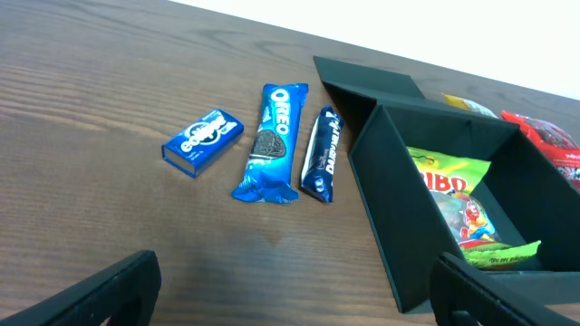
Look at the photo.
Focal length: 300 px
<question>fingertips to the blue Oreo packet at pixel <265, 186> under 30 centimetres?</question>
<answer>Yes.</answer>
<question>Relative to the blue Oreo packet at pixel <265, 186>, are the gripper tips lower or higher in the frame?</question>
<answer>Lower.</answer>
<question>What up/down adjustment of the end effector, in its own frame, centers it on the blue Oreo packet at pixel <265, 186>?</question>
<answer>Down by 5.7 centimetres.</answer>
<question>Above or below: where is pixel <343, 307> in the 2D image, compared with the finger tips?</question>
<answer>Below.</answer>
